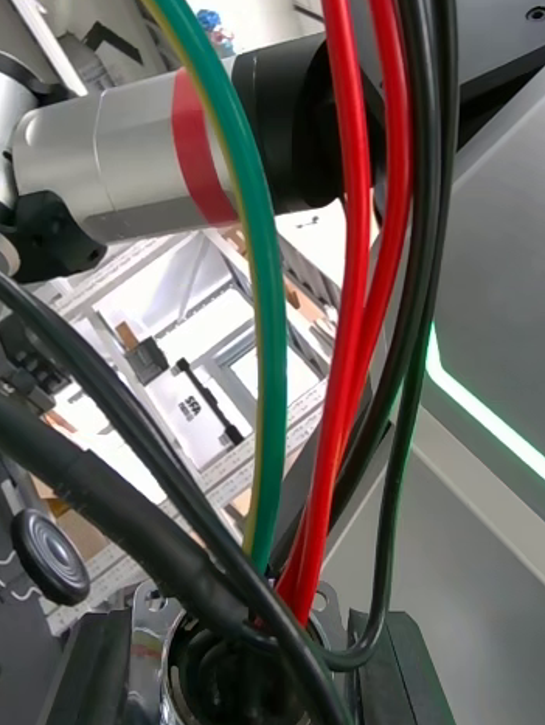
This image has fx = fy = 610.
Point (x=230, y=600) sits 8.6 centimeters from the camera.
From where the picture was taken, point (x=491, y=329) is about 15.1 centimeters away.
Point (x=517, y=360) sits 14.5 centimeters from the camera.
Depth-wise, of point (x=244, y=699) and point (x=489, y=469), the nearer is point (x=244, y=699).
